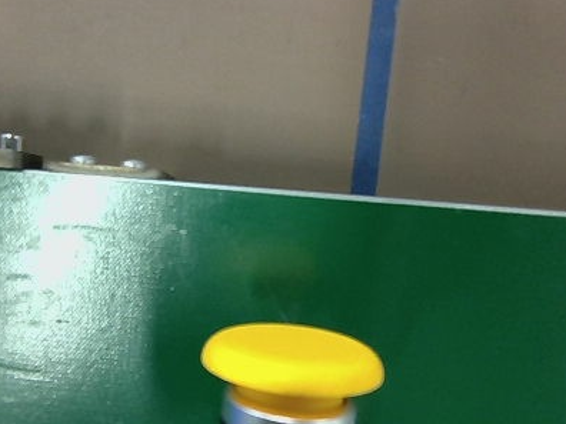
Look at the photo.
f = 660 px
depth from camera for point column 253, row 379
about 13.8 cm
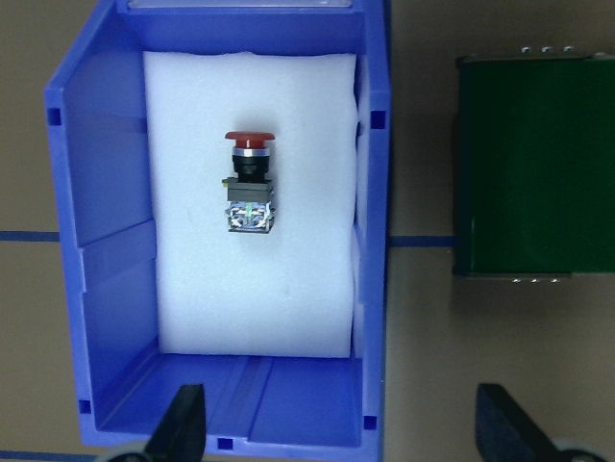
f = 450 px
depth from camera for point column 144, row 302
about 37.0 cm
